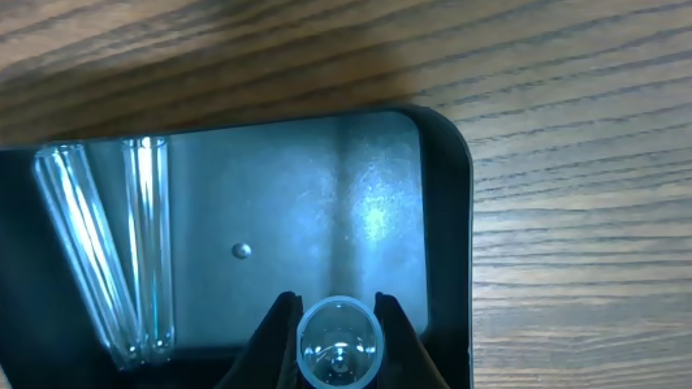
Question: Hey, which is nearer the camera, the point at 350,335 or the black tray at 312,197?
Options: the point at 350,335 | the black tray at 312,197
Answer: the point at 350,335

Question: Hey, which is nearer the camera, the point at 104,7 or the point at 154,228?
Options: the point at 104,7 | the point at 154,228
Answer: the point at 104,7

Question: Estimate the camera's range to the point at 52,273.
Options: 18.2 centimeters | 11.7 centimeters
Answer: 18.2 centimeters

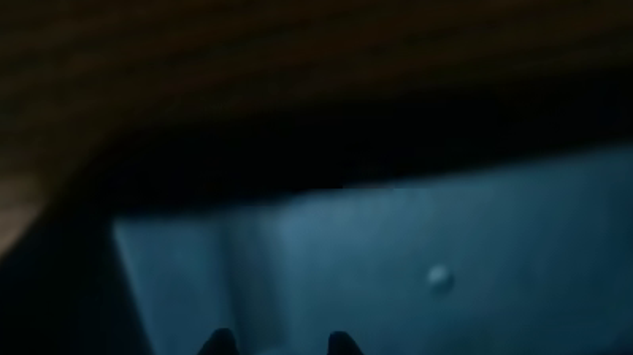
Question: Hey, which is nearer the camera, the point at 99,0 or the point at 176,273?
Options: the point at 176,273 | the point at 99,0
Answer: the point at 99,0

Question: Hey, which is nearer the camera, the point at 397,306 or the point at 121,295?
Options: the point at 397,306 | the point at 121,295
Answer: the point at 121,295

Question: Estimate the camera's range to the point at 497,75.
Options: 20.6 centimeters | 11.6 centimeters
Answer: 11.6 centimeters

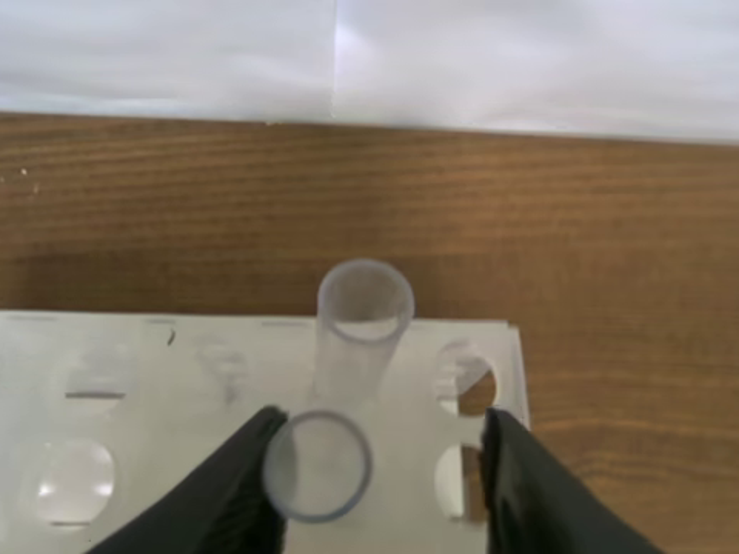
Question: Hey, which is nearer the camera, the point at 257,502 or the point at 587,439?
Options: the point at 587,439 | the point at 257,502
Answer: the point at 257,502

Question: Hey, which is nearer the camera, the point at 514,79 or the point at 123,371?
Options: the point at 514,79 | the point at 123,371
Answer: the point at 123,371

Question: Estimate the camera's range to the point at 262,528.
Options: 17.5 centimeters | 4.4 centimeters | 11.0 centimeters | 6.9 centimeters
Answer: 6.9 centimeters

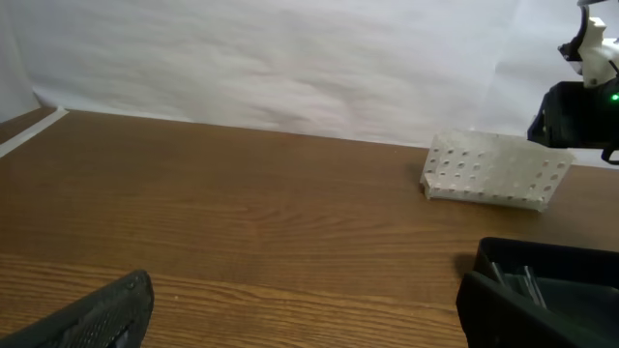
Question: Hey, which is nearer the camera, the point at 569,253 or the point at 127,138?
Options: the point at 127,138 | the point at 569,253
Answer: the point at 569,253

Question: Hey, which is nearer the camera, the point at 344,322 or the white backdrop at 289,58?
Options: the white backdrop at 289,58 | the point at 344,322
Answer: the point at 344,322

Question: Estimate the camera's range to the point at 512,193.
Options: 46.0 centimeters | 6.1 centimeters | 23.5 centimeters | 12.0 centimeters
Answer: 46.0 centimeters

